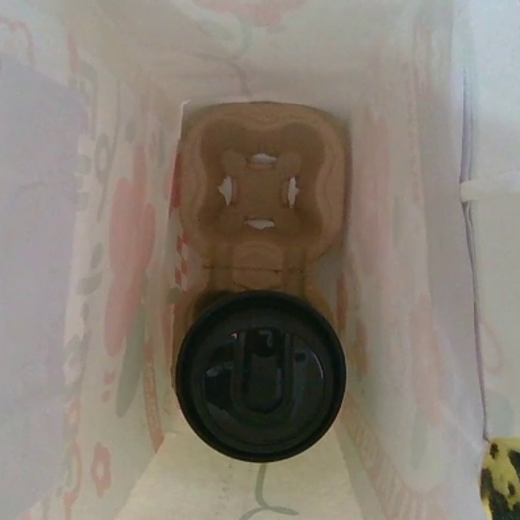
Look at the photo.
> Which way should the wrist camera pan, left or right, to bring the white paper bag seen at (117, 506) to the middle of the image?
left
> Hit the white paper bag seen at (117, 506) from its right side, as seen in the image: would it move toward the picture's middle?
no
